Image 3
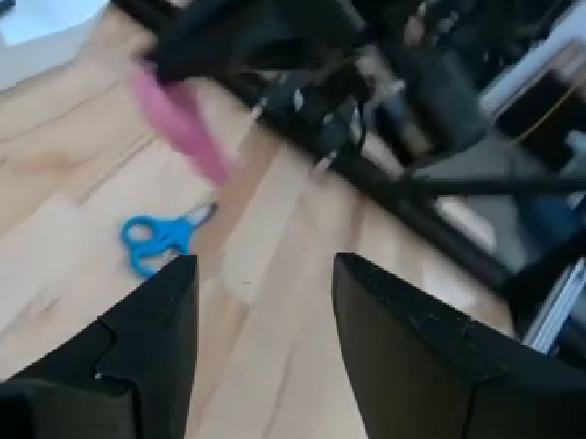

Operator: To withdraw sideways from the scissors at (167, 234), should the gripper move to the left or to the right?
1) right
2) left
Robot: 1
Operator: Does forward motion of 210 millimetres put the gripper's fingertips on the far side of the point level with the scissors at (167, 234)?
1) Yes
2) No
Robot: 2
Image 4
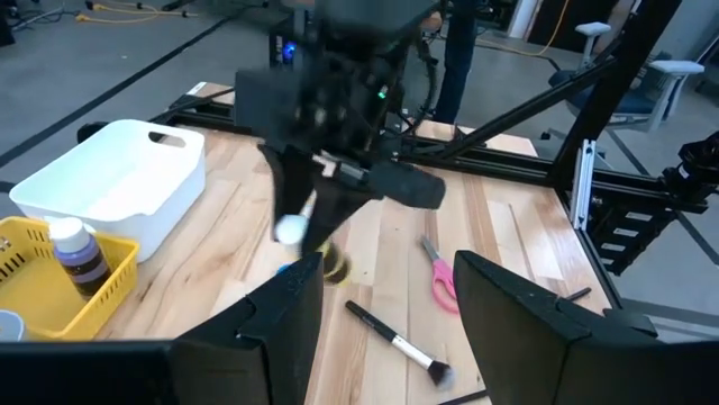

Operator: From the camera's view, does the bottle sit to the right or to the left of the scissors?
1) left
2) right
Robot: 1
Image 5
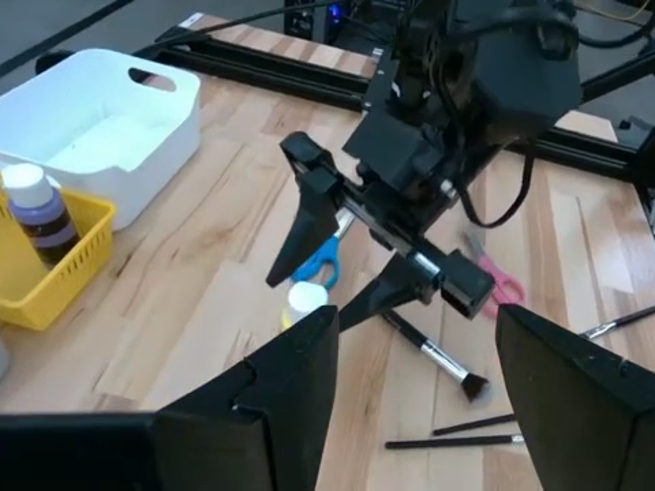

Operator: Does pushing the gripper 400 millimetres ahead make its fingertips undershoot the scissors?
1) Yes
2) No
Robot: 2
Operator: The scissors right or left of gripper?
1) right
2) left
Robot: 1
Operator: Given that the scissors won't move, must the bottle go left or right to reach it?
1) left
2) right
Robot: 2
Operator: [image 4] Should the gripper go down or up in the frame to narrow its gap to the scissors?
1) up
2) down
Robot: 2
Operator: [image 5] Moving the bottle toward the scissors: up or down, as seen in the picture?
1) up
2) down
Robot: 2
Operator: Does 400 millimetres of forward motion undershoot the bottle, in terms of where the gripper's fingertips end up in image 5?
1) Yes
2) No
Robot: 2
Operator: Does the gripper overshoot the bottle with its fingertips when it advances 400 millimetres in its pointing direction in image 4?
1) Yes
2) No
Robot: 1
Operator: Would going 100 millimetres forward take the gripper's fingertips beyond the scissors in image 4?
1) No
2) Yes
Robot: 1
